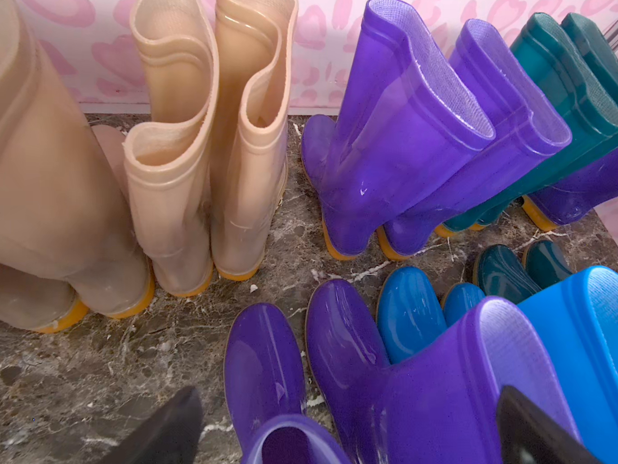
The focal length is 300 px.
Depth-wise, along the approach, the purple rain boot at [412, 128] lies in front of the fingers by 18.9 cm.
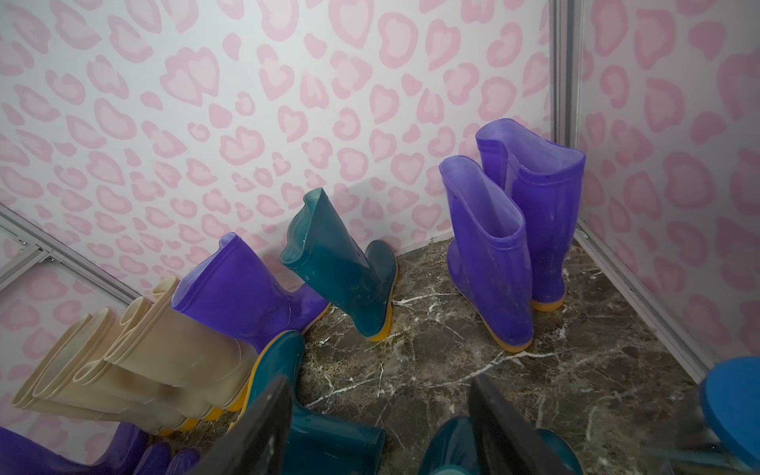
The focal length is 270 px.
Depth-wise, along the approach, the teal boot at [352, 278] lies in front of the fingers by 31.6 cm.
